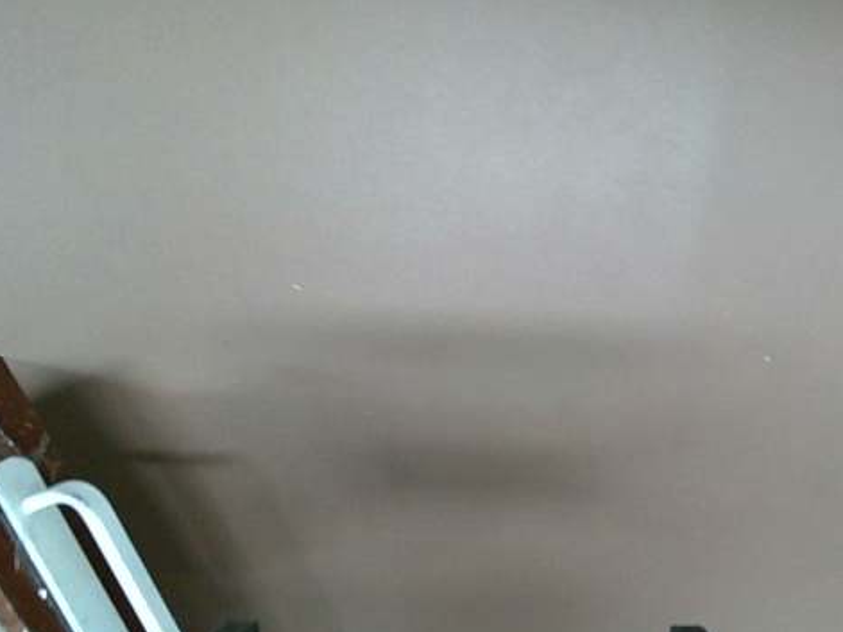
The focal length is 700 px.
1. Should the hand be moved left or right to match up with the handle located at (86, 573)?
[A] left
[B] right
[A] left
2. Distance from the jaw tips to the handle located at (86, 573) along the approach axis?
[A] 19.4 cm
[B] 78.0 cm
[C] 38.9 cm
[A] 19.4 cm
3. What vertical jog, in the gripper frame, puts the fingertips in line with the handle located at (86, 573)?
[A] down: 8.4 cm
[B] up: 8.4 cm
[A] down: 8.4 cm
